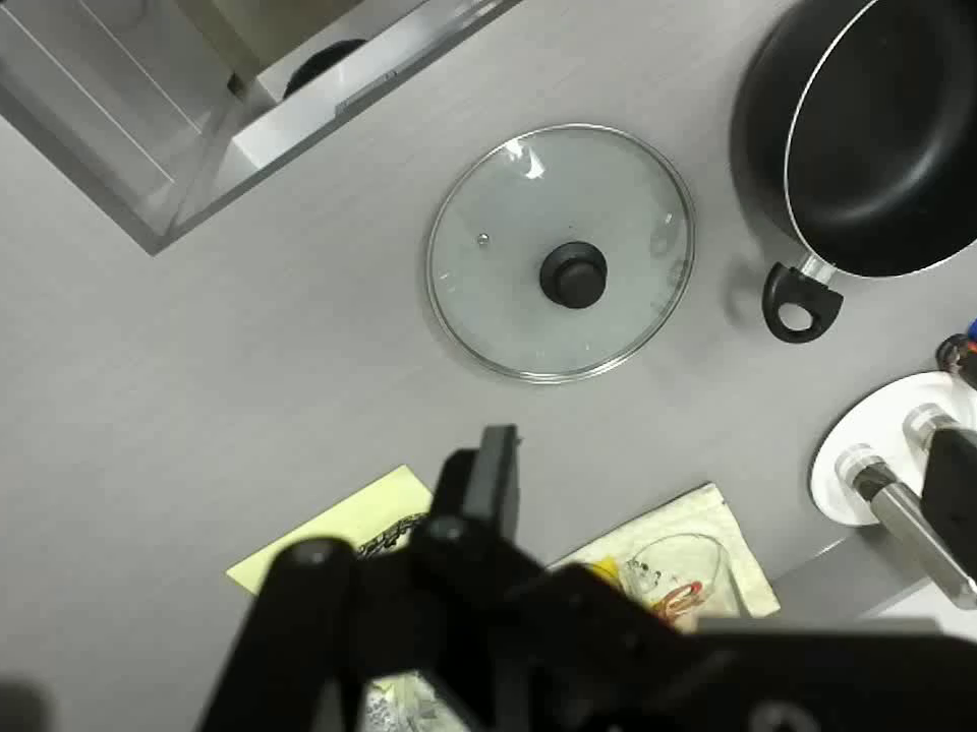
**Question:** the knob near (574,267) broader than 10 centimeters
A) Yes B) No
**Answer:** B

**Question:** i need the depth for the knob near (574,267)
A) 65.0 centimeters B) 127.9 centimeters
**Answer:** A

